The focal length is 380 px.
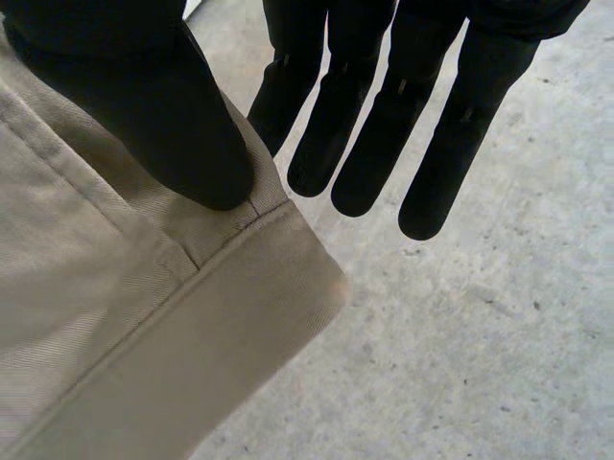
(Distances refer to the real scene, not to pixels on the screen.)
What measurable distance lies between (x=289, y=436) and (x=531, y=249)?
0.346 metres

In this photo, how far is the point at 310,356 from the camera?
1.465ft

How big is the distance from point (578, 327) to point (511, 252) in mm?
98

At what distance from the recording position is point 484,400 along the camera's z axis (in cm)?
39.1

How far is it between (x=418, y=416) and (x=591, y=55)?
503 mm

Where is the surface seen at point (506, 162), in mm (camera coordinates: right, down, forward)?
(252, -80, 468)

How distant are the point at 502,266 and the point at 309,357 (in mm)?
246

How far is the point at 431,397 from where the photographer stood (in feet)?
1.320

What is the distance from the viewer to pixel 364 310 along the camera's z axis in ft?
1.471

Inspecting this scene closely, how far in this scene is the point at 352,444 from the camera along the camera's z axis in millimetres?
405

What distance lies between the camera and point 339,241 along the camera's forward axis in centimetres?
48.6

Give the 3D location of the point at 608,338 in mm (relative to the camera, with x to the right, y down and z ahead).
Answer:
(309, 114, 380)

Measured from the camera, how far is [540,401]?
37.8 centimetres

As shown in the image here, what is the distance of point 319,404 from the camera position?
1.400 feet

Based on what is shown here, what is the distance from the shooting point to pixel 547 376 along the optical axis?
38.3cm

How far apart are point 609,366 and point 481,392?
0.125 meters

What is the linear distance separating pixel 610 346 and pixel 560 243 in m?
0.112

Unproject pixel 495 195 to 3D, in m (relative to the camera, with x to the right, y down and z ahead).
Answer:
(0.233, -0.038, 0.456)
